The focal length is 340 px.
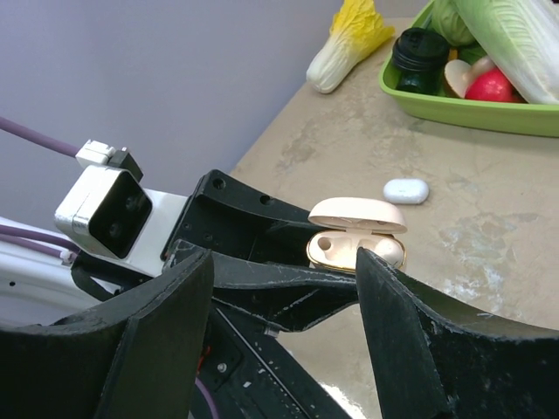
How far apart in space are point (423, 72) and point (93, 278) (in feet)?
1.799

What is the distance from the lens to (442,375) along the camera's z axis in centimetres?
6.5

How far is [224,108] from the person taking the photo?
0.769 meters

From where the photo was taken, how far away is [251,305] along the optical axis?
212 millimetres

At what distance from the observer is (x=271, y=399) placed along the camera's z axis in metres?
0.471

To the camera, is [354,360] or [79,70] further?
[79,70]

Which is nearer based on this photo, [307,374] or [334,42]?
[307,374]

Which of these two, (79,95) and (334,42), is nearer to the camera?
(79,95)

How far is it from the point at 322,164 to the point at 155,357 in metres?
0.599

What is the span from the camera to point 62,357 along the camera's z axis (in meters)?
0.050

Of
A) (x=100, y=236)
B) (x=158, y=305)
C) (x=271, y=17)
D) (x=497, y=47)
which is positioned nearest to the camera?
(x=158, y=305)

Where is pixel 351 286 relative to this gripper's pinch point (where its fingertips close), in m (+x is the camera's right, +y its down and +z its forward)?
(0.036, 0.021, 0.035)

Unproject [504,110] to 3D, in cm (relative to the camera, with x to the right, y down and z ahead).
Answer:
(28.2, -13.5, 43.9)

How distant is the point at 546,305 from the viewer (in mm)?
372

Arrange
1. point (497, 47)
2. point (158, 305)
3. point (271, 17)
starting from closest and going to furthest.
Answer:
point (158, 305), point (497, 47), point (271, 17)

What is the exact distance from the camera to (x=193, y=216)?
0.215 metres

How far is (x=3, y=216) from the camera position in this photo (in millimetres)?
595

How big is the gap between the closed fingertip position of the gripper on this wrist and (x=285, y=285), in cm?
4.7

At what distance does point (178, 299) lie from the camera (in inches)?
3.95

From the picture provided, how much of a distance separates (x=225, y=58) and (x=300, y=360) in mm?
611

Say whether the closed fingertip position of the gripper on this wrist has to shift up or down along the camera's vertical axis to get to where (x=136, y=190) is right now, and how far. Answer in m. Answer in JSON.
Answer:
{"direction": "up", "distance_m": 0.032}

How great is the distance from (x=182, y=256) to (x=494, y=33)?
476 mm

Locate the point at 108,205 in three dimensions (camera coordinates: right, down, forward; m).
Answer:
(-0.094, -0.005, 0.180)

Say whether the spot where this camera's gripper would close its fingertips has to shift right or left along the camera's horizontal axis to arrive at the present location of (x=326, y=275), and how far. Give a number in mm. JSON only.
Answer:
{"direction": "right", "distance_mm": 23}

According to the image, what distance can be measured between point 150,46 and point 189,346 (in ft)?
2.196

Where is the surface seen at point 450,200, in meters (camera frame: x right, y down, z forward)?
(0.235, -0.021, 0.491)

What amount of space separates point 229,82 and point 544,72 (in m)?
0.570
